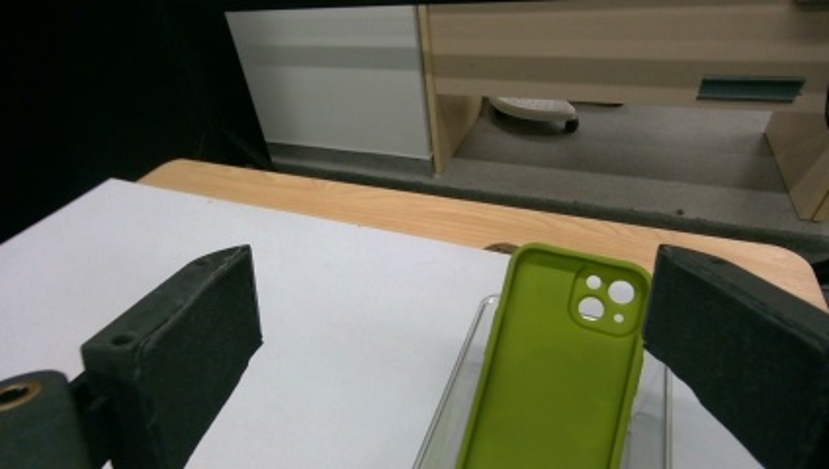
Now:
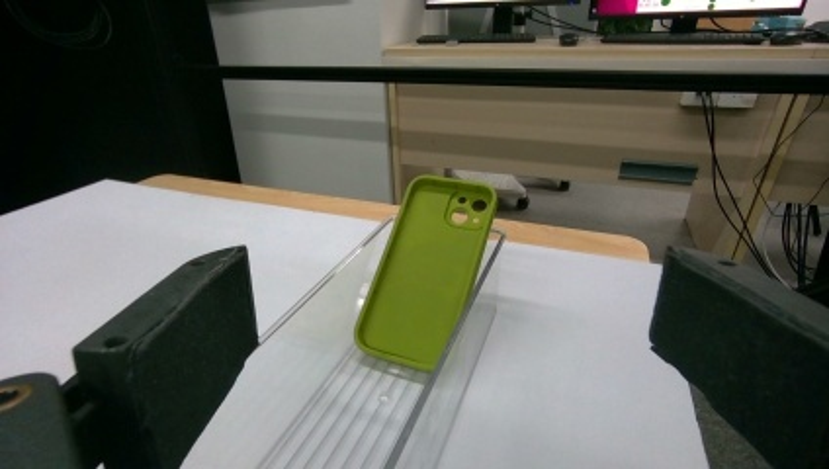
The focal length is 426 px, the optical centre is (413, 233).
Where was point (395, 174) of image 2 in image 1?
[430, 109]
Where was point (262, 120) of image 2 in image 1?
[277, 52]
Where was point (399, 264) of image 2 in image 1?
[506, 385]
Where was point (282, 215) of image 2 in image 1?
[320, 234]
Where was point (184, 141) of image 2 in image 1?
[197, 89]
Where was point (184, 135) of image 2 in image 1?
[195, 82]
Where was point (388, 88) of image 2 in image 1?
[417, 7]
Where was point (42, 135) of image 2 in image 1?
[45, 100]
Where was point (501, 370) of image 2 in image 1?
out of view
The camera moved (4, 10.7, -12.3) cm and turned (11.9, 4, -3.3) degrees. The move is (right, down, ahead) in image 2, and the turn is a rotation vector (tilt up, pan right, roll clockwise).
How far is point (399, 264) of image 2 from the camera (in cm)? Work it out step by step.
In image 1: (506, 385)
Lens distortion: small
Corrected for the turn = (506, 385) rotated by (-11.9, -4, 3.3) degrees = (471, 497)
Shift in y = 497 - 264 = 233 px
Pixels from centre = 497 - 233 = 264 px
Depth = (focal length * move down - pixels from centre * move ahead) / shift = (426 * 10.7 - 264 * (-12.3)) / 233 = (4558.2 - (-3247.2)) / 233 = 7805.4 / 233 = 33.5 cm
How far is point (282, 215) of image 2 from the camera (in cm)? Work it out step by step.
In image 1: (320, 234)
Lens distortion: small
Corrected for the turn = (320, 234) rotated by (-11.9, -4, 3.3) degrees = (283, 318)
Shift in y = 318 - 215 = 103 px
Pixels from centre = 318 - 233 = 85 px
Depth = (focal length * move down - pixels from centre * move ahead) / shift = (426 * 10.7 - 85 * (-12.3)) / 103 = (4558.2 - (-1045.5)) / 103 = 5603.7 / 103 = 54.4 cm
